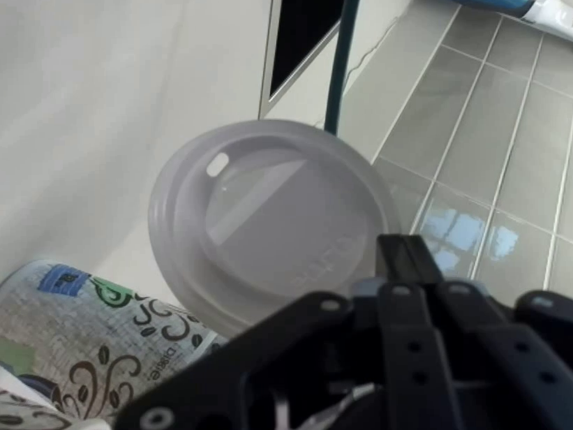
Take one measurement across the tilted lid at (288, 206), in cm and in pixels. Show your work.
Real size ~ 8.8 cm
Edge pixels: (155, 258), (377, 173)
Apparent size = sqrt((377 - 155)**2 + (258 - 173)**2) = 238 px
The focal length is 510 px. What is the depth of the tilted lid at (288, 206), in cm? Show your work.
Distance from the camera = focal length * real size / apparent size = 510 * 8.8 / 238 = 18.9 cm
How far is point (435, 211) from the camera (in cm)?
76.6
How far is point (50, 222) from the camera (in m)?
0.29
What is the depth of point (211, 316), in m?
0.18
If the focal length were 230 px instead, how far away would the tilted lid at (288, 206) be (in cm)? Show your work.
Distance from the camera = focal length * real size / apparent size = 230 * 8.8 / 238 = 8.5 cm
